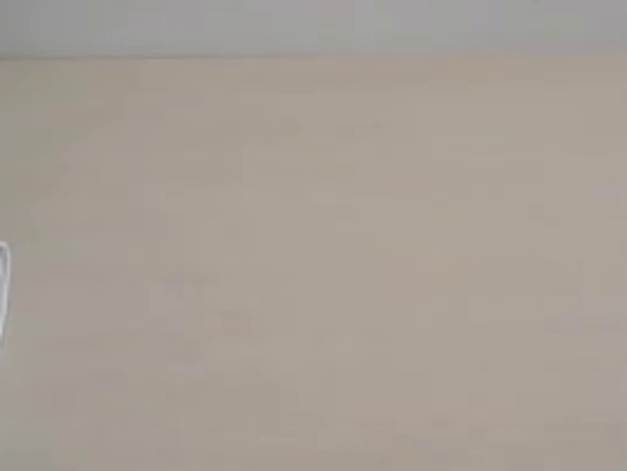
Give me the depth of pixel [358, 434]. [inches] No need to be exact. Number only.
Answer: 16
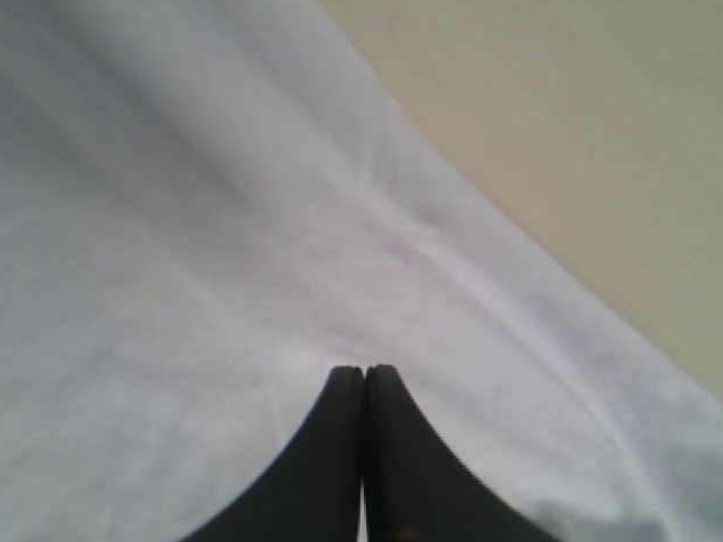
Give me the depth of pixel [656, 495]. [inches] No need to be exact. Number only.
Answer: 7
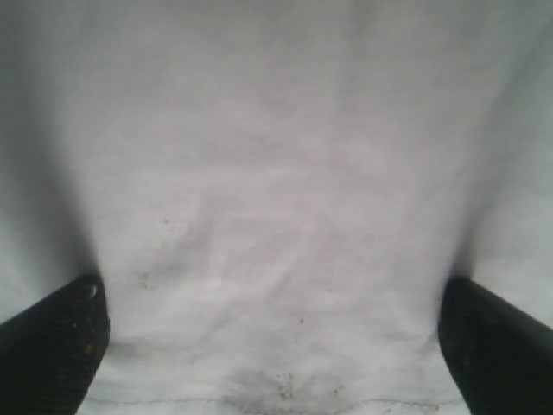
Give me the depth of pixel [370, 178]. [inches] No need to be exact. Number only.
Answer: 4
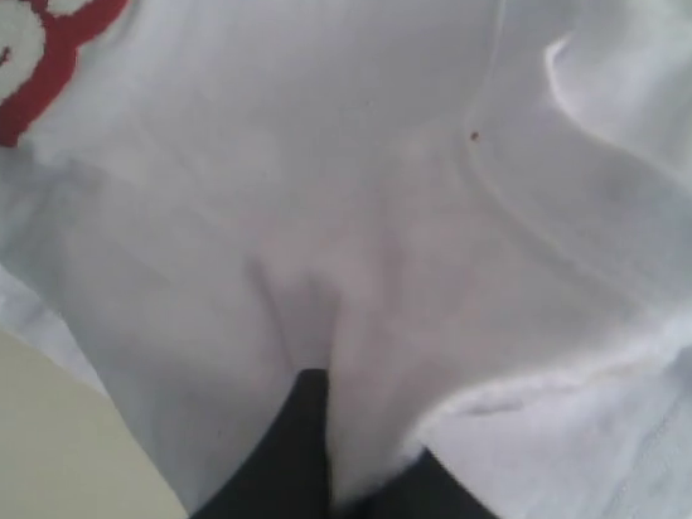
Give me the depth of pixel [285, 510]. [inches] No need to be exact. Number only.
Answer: 3
